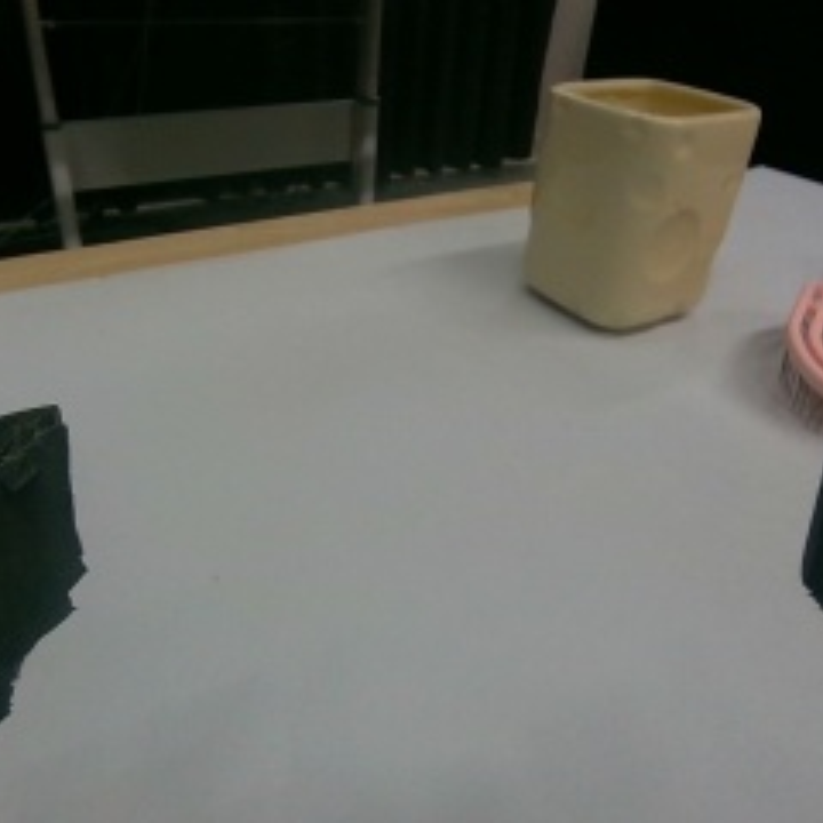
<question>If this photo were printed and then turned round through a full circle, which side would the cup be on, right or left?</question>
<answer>right</answer>
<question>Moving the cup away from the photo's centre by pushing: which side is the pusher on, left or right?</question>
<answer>left</answer>
